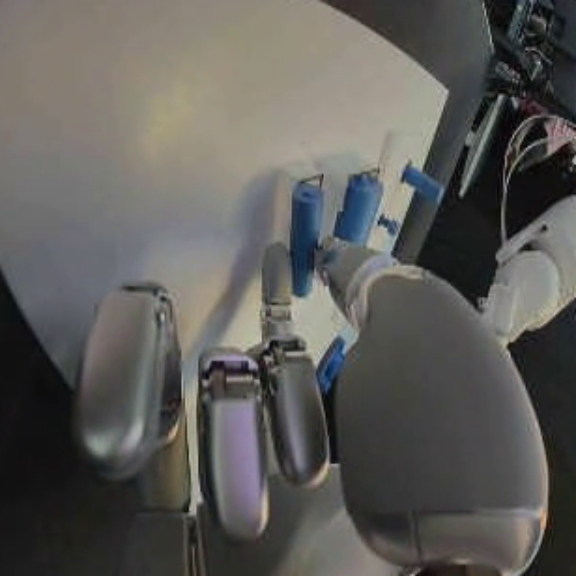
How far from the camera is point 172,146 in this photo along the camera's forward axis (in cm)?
7.7

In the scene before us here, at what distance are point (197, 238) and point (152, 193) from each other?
26 mm

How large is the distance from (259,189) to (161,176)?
0.047m

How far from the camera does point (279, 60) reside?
0.088m

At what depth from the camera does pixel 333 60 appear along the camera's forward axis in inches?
4.20

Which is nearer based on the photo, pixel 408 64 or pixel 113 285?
pixel 113 285

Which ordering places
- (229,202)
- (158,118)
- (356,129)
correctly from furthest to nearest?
(356,129)
(229,202)
(158,118)

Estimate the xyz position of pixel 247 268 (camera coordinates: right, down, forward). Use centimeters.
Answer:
(-2.2, -0.9, 13.6)

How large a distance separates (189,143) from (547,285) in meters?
0.391

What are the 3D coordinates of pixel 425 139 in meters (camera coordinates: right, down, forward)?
(0.157, -0.147, 0.252)

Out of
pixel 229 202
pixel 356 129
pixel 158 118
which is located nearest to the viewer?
pixel 158 118

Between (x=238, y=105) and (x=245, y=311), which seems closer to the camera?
(x=238, y=105)

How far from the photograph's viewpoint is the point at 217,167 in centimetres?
9.4

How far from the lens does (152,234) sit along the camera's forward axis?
8.6 cm

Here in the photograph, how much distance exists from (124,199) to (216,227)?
0.042m

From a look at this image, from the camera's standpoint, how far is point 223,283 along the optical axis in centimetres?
12.6

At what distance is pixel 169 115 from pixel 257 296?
9.8cm

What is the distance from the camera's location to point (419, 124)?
218 millimetres

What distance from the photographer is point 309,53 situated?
0.096m

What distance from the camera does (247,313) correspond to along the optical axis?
0.154 metres

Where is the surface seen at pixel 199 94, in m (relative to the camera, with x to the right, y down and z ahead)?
(-0.031, -0.052, 0.075)

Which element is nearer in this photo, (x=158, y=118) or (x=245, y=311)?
(x=158, y=118)

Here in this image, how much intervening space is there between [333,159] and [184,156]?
9.3cm
